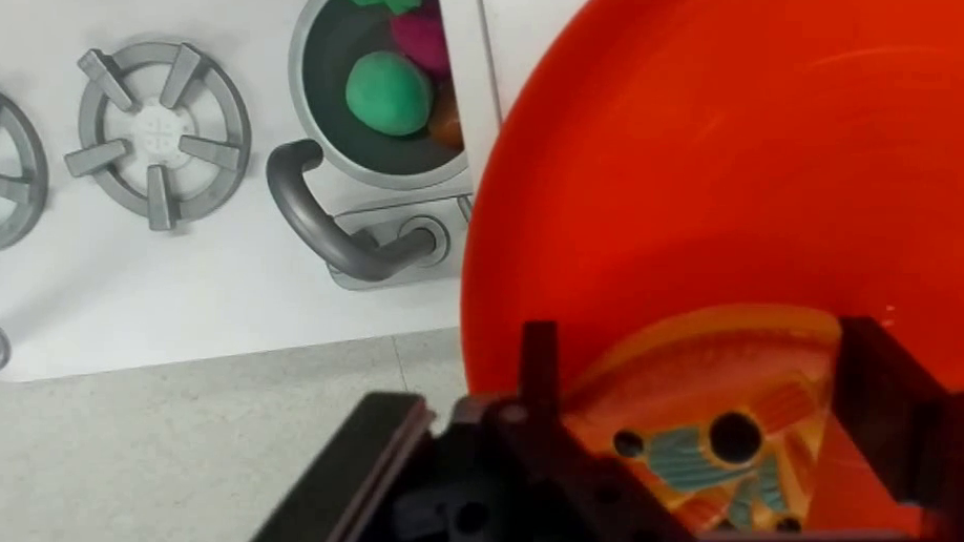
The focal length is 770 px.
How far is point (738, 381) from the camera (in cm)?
16.8
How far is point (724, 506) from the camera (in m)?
0.168
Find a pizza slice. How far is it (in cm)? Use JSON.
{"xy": [718, 397], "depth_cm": 16.8}
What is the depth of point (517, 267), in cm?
17.8
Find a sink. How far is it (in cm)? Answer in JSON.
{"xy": [326, 60], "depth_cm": 57.4}
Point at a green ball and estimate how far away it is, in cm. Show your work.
Pixel: (389, 92)
Opposite edges: (348, 75), (430, 111)
Size in pixels = sqrt((430 - 348)**2 + (111 - 75)**2) = 90 px
Real size ~ 6.6 cm
Depth = focal length * real size / size in pixels = 770 * 6.6 / 90 = 56.5 cm
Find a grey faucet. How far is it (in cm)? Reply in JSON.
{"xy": [315, 222], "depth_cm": 41.7}
